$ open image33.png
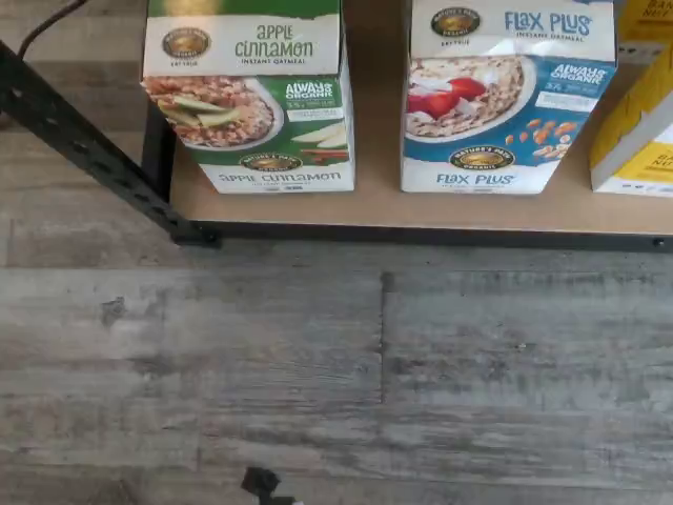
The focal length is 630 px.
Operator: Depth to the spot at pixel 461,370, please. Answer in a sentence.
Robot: The distance between the lens and the spot at pixel 461,370 is 619 millimeters.
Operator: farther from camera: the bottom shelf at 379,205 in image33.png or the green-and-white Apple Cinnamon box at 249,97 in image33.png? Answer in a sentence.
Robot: In terms of distance to the camera, between the bottom shelf at 379,205 in image33.png and the green-and-white Apple Cinnamon box at 249,97 in image33.png the larger belongs to the bottom shelf.
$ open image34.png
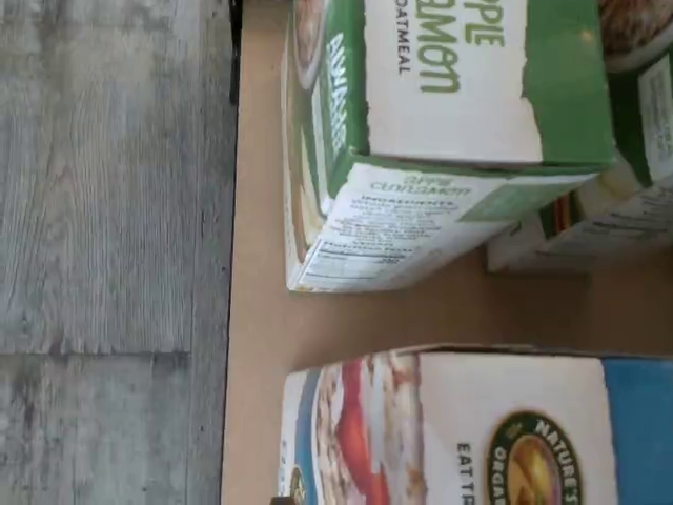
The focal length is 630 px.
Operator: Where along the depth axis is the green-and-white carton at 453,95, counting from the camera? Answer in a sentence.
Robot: The z-distance from the camera to the green-and-white carton at 453,95 is 148 millimeters.
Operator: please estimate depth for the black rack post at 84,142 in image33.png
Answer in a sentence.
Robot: The black rack post at 84,142 in image33.png appears at a camera distance of 412 millimeters.
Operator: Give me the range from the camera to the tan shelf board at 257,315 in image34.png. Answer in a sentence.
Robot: The estimated depth of the tan shelf board at 257,315 in image34.png from the camera is 332 millimeters.
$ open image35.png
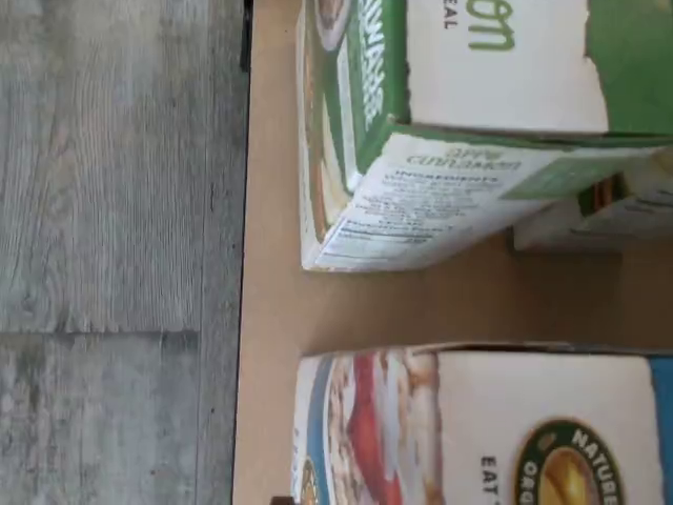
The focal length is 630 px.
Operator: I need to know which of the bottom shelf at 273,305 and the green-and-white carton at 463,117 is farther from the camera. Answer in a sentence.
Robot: Between the green-and-white carton at 463,117 and the bottom shelf at 273,305, the one that lies farther from the camera is the bottom shelf.
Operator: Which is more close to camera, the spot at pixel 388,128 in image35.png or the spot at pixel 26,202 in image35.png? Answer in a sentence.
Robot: Checking the spot at pixel 388,128 in image35.png against the spot at pixel 26,202 in image35.png, the one with less depth is the spot at pixel 388,128 in image35.png.
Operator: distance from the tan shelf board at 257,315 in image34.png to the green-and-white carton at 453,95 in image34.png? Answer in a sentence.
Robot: Going straight from the tan shelf board at 257,315 in image34.png to the green-and-white carton at 453,95 in image34.png covers 209 millimeters.
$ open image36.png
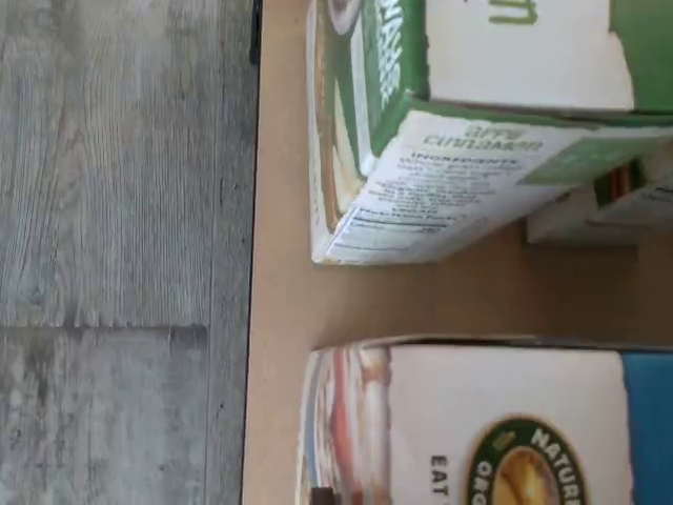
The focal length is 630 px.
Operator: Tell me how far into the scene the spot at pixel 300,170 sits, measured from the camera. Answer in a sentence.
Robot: The picture puts the spot at pixel 300,170 at a depth of 323 millimeters.
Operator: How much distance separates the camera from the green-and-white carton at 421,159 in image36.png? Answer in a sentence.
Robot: The green-and-white carton at 421,159 in image36.png sits 147 millimeters from the camera.
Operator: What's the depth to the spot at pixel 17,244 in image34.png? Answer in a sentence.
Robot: The spot at pixel 17,244 in image34.png appears at a camera distance of 401 millimeters.
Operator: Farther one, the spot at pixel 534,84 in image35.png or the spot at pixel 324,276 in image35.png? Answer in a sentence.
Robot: Of the spot at pixel 534,84 in image35.png and the spot at pixel 324,276 in image35.png, the more distant from the viewpoint is the spot at pixel 324,276 in image35.png.
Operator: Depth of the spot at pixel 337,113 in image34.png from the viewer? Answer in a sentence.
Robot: Seen from the camera, the spot at pixel 337,113 in image34.png lies at a depth of 151 millimeters.
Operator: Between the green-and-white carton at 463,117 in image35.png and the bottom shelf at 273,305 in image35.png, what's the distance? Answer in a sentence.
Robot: A straight line from the green-and-white carton at 463,117 in image35.png to the bottom shelf at 273,305 in image35.png would be 207 millimeters long.
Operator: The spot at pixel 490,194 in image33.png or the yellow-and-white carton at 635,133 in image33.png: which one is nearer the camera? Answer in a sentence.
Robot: Between the spot at pixel 490,194 in image33.png and the yellow-and-white carton at 635,133 in image33.png, the one that comes first in depth is the yellow-and-white carton at 635,133 in image33.png.
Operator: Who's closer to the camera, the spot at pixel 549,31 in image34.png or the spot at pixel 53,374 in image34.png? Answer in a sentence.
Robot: The spot at pixel 549,31 in image34.png and the spot at pixel 53,374 in image34.png differ in depth, and the closer of them is the spot at pixel 549,31 in image34.png.
